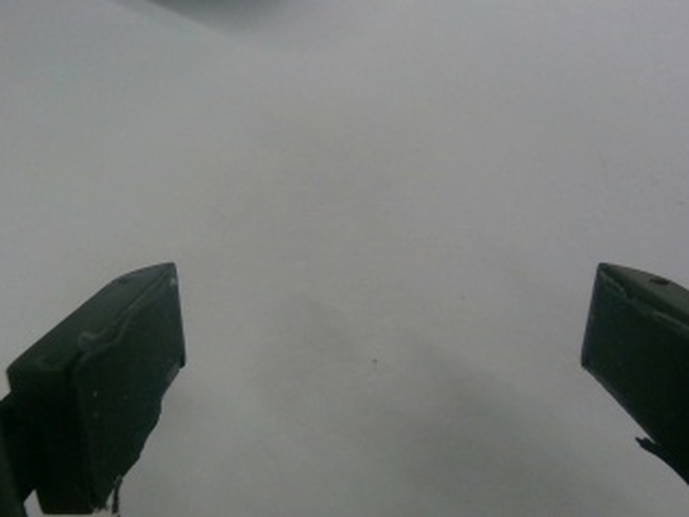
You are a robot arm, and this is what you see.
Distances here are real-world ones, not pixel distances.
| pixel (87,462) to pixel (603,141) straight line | 19 cm |
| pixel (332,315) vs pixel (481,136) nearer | pixel (332,315) |
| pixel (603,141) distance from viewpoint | 18 cm |
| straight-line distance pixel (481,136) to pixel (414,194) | 4 cm |
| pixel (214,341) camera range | 13 cm |
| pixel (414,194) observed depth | 16 cm |
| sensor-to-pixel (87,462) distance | 6 cm |
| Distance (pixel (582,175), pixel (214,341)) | 14 cm |
